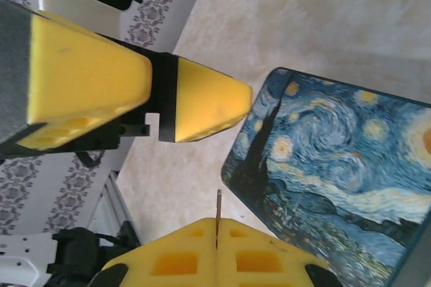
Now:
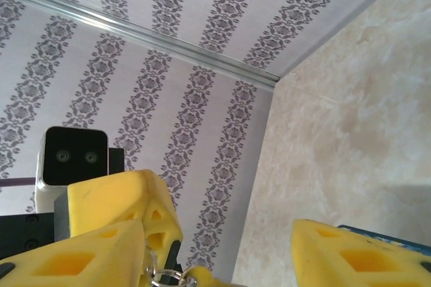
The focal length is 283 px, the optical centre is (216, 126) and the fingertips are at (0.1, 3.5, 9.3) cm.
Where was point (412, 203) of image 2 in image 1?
[336, 64]
